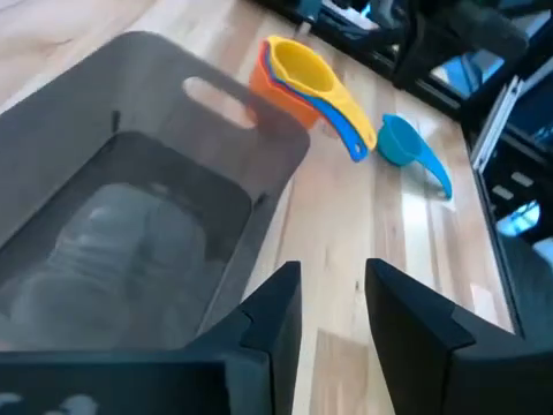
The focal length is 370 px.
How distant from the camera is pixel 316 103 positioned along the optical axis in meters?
0.331

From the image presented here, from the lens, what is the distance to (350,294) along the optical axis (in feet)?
1.007

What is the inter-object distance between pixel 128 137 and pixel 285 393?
0.873 ft

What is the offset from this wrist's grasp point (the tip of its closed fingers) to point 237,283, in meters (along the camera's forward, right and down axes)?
(0.156, -0.043, 0.033)

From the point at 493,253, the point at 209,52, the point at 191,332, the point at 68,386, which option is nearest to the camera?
the point at 68,386

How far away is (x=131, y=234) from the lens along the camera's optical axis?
25.2 cm

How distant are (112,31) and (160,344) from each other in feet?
0.955

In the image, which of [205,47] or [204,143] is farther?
[205,47]

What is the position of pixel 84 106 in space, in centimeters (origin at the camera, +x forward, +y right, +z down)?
(24.7, -12.3, -6.5)

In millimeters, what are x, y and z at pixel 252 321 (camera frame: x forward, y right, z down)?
(69, -4, 21)

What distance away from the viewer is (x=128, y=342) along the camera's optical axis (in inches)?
8.40

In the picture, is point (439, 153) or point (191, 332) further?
point (439, 153)

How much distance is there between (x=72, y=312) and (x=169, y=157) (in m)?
0.138

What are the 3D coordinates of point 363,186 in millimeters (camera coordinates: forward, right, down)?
(401, 95, -23)

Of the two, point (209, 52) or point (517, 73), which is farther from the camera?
point (517, 73)

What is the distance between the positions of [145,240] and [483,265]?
0.371 metres

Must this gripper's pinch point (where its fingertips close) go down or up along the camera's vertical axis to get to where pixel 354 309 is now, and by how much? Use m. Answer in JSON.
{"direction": "down", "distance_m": 0.063}

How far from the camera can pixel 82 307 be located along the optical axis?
0.214m

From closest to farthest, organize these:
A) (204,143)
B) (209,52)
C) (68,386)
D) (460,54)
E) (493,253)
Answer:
1. (68,386)
2. (204,143)
3. (460,54)
4. (209,52)
5. (493,253)

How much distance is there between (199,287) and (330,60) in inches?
16.03

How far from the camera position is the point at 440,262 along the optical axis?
387 mm

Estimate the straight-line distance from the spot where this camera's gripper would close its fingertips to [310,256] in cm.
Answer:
20.4

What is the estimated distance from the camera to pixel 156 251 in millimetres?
253

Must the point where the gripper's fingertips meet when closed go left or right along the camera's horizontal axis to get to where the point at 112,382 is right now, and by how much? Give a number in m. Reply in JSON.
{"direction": "left", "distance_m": 0.032}

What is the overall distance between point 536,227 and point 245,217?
1.151 m

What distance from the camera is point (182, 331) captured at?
9.06 inches

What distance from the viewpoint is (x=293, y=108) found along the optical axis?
33.8 centimetres
